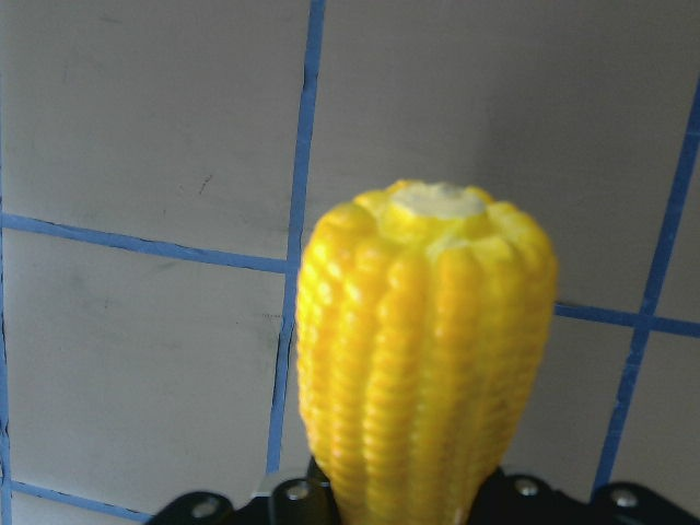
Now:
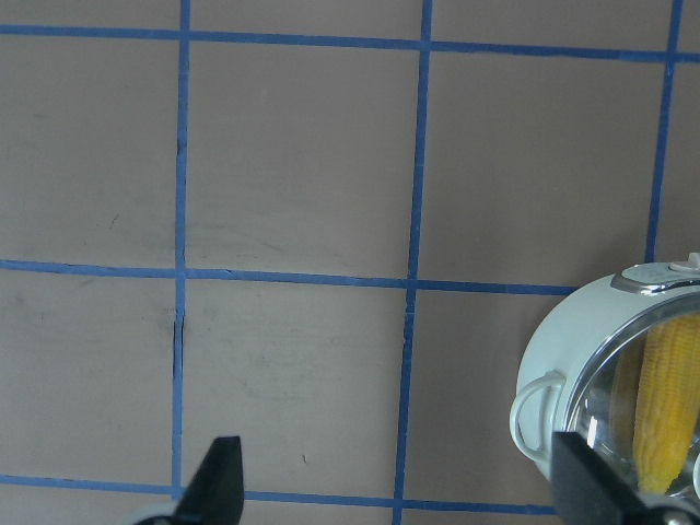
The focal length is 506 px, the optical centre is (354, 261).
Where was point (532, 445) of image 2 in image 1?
out of view
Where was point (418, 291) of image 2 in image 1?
[652, 334]
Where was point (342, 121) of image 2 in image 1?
[573, 52]
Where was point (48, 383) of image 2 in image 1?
[111, 390]
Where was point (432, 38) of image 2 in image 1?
out of view
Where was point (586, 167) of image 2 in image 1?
out of view
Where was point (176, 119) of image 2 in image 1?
[306, 35]
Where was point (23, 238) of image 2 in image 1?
[83, 198]
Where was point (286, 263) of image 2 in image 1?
hidden
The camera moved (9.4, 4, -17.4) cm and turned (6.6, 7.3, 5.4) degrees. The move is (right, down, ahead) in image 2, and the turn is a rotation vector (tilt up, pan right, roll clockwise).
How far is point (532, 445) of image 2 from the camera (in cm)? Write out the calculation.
Match in image 1: out of view, so can't triangulate
Depth by eye ≈ 44.1 cm
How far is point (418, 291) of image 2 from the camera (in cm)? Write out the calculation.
Match in image 1: (652, 334)
Lens distortion: small
Corrected for the turn = (652, 334) rotated by (-6.6, -7.3, -5.4) degrees = (583, 364)
Shift in x = 583 − 418 = 165 px
Pixels from centre = 583 − 354 = 229 px
Depth = (focal length × move right − pixels from centre × move ahead) ÷ shift = (506 × 9.4 − 229 × (-17.4)) ÷ 165 = (4756.4 − (-3984.6)) ÷ 165 = 8741 ÷ 165 = 53.0 cm
